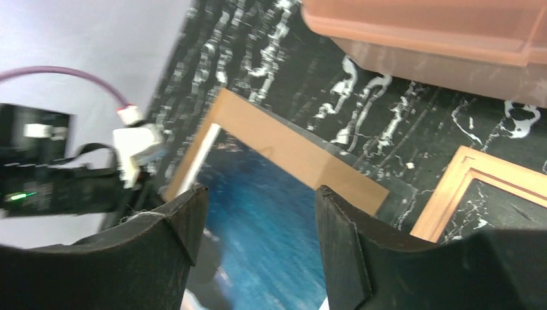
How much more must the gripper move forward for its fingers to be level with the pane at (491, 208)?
3.3 centimeters.
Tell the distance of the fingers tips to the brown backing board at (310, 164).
19.8 centimeters.
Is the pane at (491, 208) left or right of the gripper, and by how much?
Right: 19.3 centimeters.
